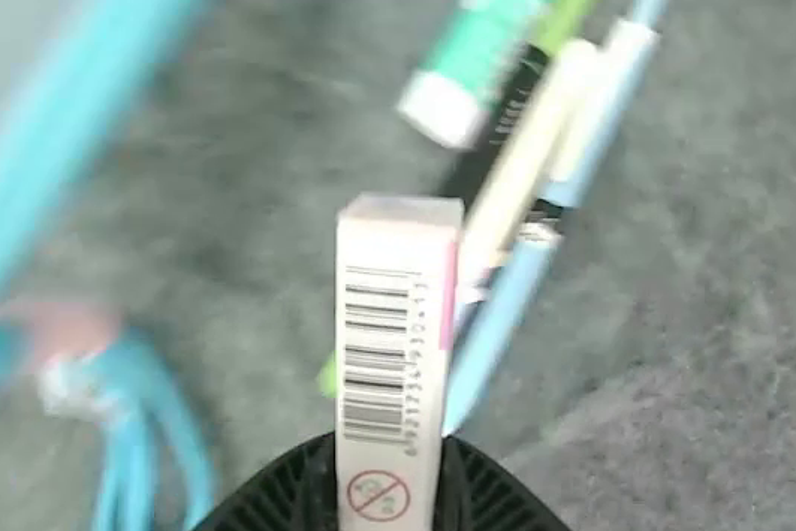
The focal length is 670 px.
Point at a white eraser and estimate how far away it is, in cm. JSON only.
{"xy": [389, 367], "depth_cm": 10.9}
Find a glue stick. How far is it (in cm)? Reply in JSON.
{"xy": [485, 68], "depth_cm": 17.8}
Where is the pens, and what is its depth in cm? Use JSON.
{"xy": [537, 187], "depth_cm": 19.5}
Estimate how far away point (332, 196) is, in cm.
19.7
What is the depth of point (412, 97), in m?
0.190
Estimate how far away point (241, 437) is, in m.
0.211
